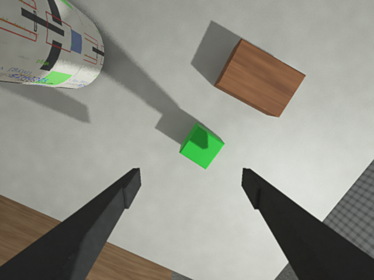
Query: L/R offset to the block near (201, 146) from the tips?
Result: 0.3 inches to the right
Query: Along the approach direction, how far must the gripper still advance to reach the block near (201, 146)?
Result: 1.1 inches
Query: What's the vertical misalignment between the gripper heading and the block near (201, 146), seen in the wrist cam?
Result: 0.5 inches up
